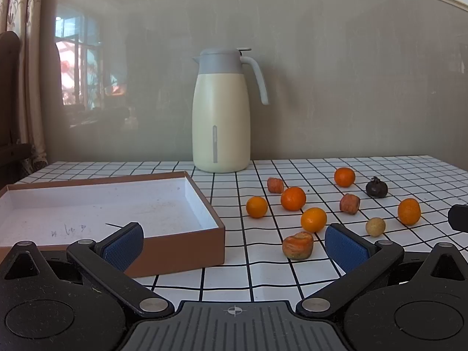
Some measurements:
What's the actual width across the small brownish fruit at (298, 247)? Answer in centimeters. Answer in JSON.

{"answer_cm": 3.5}

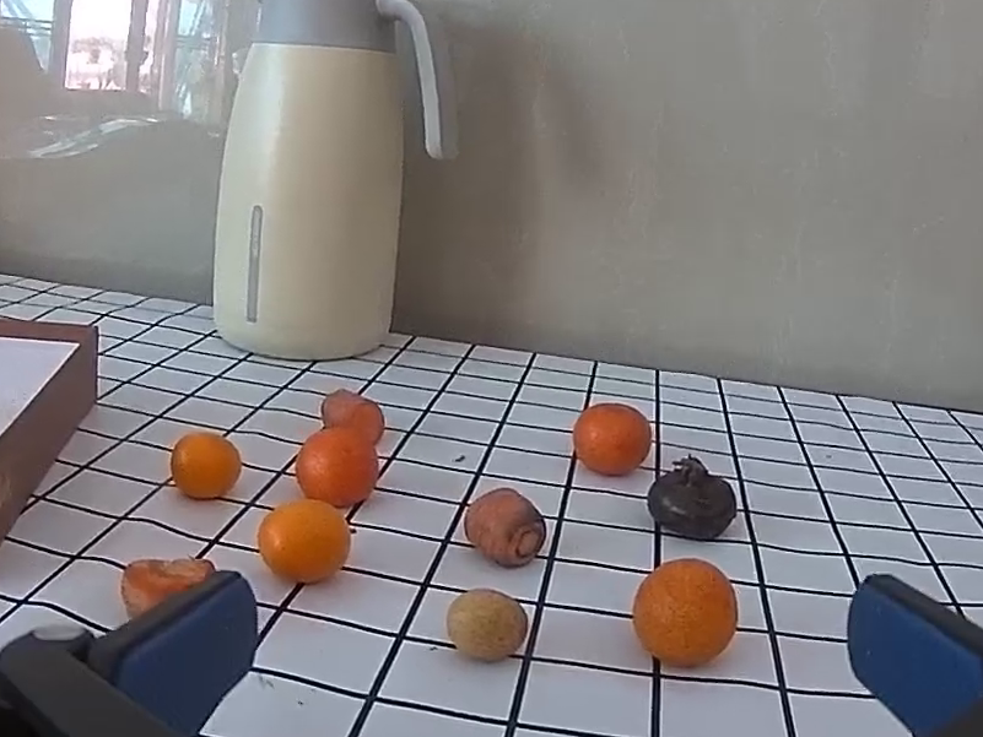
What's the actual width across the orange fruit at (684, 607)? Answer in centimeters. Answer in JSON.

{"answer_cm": 3.9}

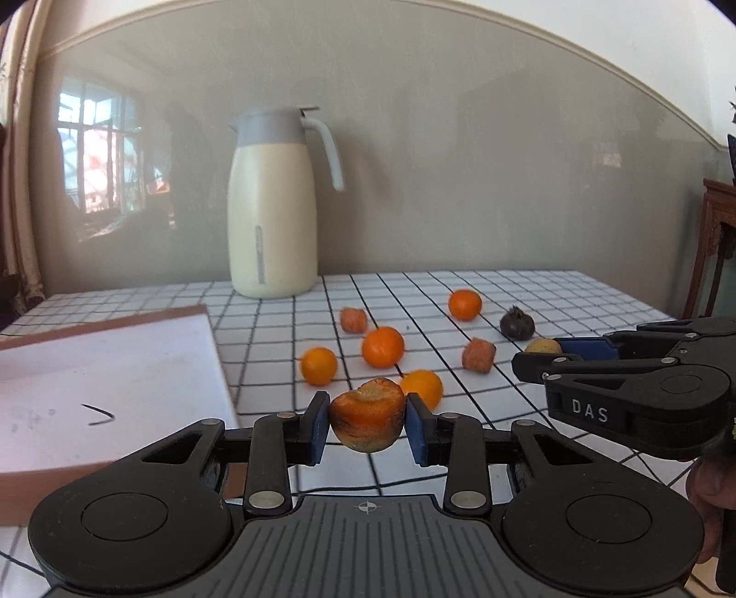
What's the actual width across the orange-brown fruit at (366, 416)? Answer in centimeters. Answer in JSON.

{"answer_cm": 3.2}

